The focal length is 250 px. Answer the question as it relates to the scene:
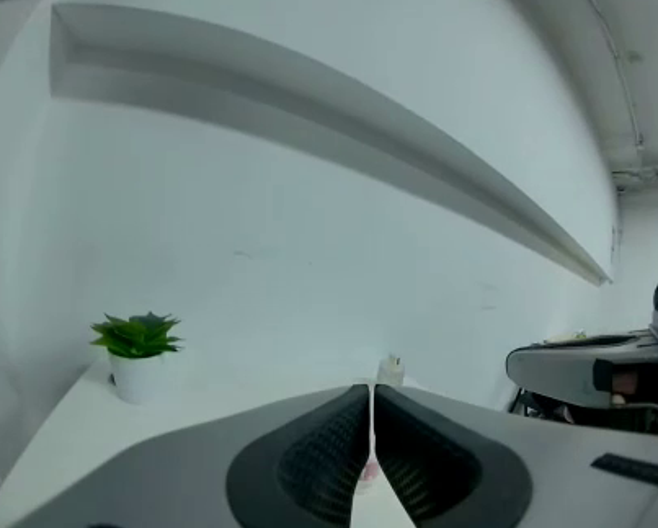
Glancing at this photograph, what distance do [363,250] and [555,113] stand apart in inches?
63.99

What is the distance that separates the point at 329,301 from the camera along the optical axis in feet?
2.27

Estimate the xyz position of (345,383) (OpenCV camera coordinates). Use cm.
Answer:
(3.7, 31.4, 61.4)

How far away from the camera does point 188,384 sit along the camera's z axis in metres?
0.47

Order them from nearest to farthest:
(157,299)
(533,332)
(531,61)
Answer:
1. (157,299)
2. (531,61)
3. (533,332)

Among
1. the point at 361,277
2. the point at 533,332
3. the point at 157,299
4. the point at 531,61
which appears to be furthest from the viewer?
the point at 533,332

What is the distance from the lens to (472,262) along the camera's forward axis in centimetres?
93.8

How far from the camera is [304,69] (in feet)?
1.61

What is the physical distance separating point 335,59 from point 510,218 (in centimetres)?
111.1

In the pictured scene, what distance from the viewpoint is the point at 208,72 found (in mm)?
511

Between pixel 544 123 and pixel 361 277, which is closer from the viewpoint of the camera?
pixel 361 277

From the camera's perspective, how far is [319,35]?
44.9 cm

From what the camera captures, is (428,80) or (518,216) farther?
(518,216)

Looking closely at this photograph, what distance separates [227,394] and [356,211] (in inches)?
22.28

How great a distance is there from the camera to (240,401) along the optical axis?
46.4cm

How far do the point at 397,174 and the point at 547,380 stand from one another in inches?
29.52

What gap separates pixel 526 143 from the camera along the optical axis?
834 millimetres

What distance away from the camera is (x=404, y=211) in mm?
774

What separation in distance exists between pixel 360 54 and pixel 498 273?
3.582ft

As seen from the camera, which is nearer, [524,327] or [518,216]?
[518,216]

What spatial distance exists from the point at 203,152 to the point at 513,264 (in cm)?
141.1

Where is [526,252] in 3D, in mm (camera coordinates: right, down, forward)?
(1130, -66, 1154)

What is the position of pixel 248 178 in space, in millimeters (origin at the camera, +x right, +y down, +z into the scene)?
(-199, -206, 586)
